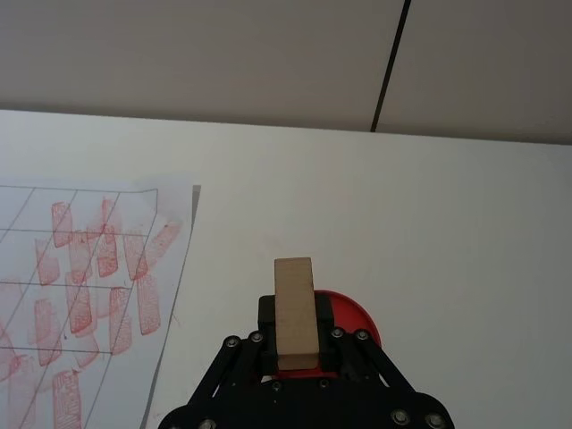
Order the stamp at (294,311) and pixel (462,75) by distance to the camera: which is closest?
Going with the stamp at (294,311).
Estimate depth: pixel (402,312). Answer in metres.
Looks like 0.213 m.
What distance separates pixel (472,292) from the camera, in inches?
About 8.7 in from the camera.
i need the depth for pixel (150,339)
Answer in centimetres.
The depth is 20.0 cm.
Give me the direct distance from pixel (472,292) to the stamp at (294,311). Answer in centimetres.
Roughly 13.2 cm in a straight line.
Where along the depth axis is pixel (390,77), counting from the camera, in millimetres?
Somewhere near 263 mm.
